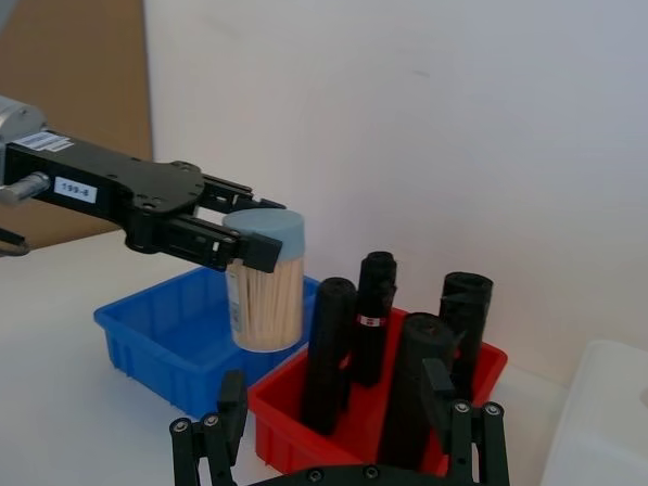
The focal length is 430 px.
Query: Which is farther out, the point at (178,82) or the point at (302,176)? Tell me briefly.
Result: The point at (178,82) is further away.
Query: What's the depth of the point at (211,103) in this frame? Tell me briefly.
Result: It's about 77.9 centimetres away.
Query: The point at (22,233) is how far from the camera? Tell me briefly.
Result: Estimated at 75.8 centimetres.
